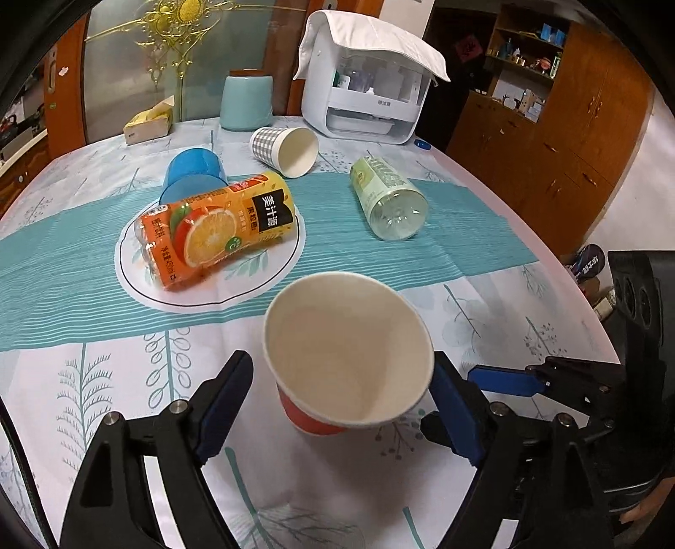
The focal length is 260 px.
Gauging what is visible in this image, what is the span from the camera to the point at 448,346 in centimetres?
19.8

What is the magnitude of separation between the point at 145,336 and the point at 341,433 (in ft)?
0.489

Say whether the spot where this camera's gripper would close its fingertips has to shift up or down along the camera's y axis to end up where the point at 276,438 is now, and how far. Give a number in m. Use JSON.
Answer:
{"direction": "down", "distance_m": 0.053}

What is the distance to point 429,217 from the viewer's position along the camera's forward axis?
334 millimetres

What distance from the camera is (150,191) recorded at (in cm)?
25.4

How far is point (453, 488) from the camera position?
4.74 inches

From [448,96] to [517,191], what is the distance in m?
0.941

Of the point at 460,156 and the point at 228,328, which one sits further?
the point at 460,156

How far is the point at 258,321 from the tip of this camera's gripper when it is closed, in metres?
0.073

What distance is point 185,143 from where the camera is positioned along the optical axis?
0.363m

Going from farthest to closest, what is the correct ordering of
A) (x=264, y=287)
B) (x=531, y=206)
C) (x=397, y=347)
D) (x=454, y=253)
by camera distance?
(x=531, y=206) → (x=454, y=253) → (x=264, y=287) → (x=397, y=347)

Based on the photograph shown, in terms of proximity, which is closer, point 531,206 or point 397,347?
point 397,347

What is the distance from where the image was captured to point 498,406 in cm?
6.9

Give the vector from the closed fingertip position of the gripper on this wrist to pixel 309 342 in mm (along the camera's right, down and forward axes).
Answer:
(-13, -7, -3)

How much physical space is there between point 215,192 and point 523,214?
1.854 m

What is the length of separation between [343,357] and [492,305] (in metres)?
0.200

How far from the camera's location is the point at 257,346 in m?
0.166

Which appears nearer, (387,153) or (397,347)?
(397,347)

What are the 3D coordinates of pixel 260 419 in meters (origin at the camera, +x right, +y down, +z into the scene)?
(-0.045, 0.078, 0.135)

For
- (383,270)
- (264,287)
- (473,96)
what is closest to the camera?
(264,287)

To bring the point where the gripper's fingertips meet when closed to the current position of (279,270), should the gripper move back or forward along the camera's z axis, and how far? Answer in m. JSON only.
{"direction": "forward", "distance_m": 0.085}

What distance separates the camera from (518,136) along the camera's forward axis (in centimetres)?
123.4

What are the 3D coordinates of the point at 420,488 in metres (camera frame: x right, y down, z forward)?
(0.053, 0.126, 0.120)

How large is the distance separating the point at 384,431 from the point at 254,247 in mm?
181

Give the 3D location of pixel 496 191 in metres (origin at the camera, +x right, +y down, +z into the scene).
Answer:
(1.163, -0.692, 1.528)

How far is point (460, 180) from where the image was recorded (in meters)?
0.497

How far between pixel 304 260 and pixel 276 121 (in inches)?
18.92
